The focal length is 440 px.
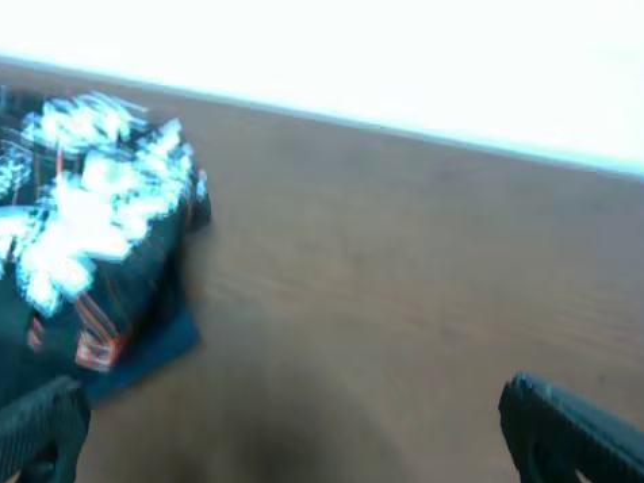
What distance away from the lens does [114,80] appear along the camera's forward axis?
0.575 metres

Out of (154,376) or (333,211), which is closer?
(154,376)

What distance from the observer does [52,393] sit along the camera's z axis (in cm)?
8.0

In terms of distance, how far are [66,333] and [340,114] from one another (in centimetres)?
48.7

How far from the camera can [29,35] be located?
1.805 ft

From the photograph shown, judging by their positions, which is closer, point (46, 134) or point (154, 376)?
point (46, 134)

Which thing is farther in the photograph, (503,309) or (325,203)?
(325,203)

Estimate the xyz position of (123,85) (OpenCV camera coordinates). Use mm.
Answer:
(-263, -206, 566)

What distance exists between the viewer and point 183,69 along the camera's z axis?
22.38 inches

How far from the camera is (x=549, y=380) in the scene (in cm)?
33.4

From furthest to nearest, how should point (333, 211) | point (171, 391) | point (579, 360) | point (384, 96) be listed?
point (384, 96) → point (333, 211) → point (579, 360) → point (171, 391)

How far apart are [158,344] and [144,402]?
4.1 cm

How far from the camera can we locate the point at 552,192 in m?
0.561

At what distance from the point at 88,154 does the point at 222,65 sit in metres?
0.372

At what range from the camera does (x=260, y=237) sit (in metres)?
0.392

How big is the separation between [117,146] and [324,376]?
0.203 metres

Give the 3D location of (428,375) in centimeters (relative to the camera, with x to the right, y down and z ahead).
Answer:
(7.5, 9.5, 31.6)

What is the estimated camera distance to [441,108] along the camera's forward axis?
58.9 cm

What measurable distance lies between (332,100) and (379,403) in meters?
0.418

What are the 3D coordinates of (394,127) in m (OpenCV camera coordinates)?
(0.098, -0.155, 0.608)

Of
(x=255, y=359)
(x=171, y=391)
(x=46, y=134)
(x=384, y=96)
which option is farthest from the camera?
(x=384, y=96)

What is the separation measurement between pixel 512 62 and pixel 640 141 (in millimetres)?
219

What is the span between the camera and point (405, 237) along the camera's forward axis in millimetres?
433
